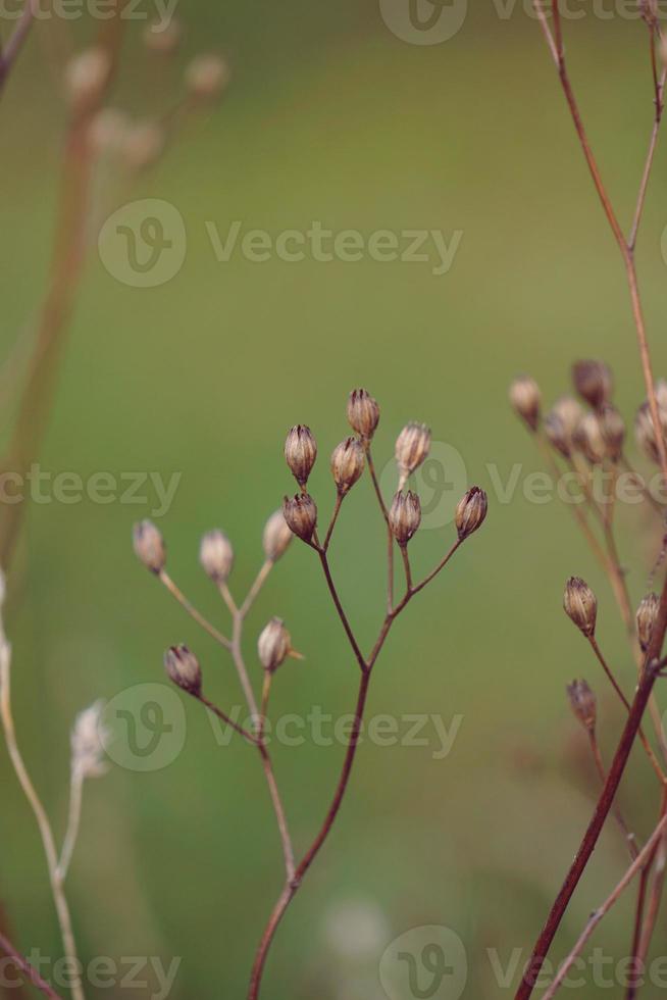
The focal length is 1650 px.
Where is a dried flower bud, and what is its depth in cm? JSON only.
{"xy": [90, 742], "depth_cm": 22.5}
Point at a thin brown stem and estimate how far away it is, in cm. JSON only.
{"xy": [193, 610], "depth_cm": 21.3}
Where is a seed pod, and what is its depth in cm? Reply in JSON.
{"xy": [411, 449], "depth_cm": 21.8}
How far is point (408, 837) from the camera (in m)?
0.335
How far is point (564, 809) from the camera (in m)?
0.305
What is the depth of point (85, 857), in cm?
32.0
